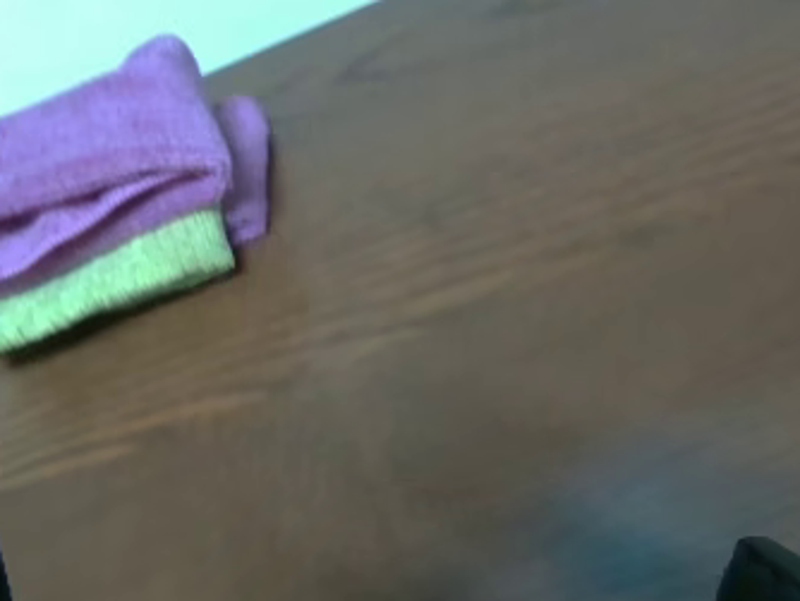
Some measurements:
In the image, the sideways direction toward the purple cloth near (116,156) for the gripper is left.
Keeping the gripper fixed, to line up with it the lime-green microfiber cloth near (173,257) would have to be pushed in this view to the right.
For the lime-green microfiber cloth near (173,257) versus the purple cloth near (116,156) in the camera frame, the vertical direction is down.
